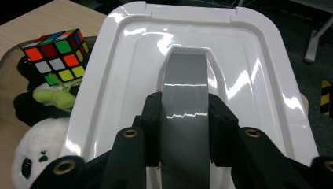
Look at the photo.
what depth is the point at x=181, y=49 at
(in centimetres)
15.2 centimetres.
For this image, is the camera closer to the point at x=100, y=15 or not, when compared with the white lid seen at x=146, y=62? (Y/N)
N
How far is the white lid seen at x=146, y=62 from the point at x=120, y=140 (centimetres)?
Estimated: 9.1 centimetres.
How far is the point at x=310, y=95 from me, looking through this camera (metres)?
About 1.249 metres from the camera.
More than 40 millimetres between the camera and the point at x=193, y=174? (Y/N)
Y
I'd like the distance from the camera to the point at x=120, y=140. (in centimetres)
Depth: 6.4 centimetres.
